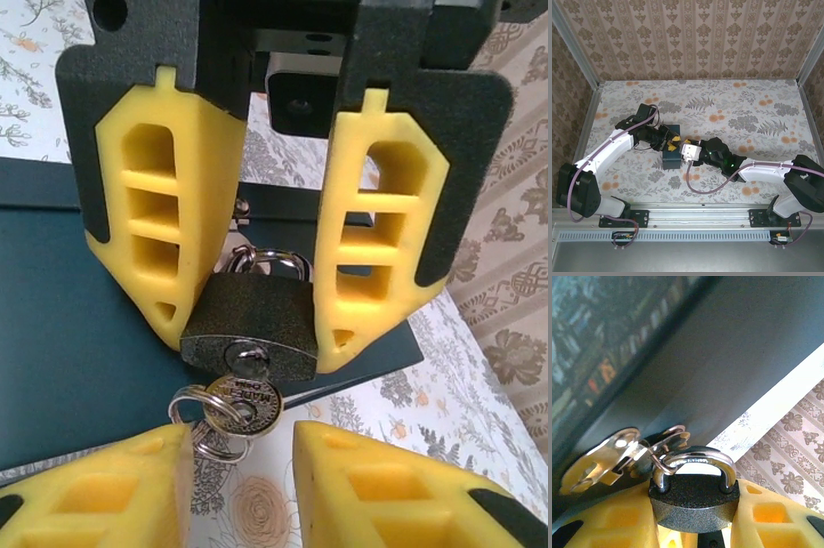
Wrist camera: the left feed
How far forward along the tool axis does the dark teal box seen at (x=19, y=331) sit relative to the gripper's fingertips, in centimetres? Approx. 1.5 cm.
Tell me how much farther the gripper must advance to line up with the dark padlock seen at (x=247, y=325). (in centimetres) 1.7 cm from the fingertips.
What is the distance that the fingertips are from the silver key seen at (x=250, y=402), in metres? roughly 0.008 m
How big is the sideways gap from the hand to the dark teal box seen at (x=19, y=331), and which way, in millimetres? Maybe 50 mm to the left.
